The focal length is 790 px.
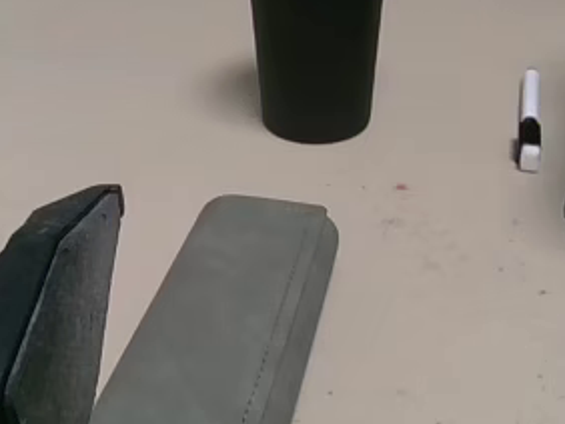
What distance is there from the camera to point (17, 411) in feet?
0.255

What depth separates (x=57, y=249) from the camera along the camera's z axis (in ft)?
0.314

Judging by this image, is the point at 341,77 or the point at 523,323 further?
the point at 341,77

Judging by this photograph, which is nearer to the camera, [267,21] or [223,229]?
[223,229]

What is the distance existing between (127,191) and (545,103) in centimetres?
24.1

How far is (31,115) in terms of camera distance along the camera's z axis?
0.446 meters

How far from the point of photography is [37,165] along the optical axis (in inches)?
15.75

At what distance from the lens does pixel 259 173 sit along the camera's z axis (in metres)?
0.389

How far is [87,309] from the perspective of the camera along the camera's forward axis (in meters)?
0.104

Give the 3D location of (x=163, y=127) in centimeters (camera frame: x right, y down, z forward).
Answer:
(-6.6, -4.8, 43.3)

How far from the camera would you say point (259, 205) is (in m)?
0.320

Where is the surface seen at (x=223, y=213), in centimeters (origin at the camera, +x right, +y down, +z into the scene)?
(-2.4, 0.0, 31.5)

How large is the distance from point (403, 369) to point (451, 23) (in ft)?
1.121

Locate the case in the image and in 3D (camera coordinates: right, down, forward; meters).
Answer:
(207, 371), at (-0.023, 0.048, 0.249)

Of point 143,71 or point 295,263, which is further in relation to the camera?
point 143,71

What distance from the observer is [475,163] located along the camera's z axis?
39.5 cm

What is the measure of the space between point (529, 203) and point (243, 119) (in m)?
0.161

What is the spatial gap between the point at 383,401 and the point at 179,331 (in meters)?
0.072
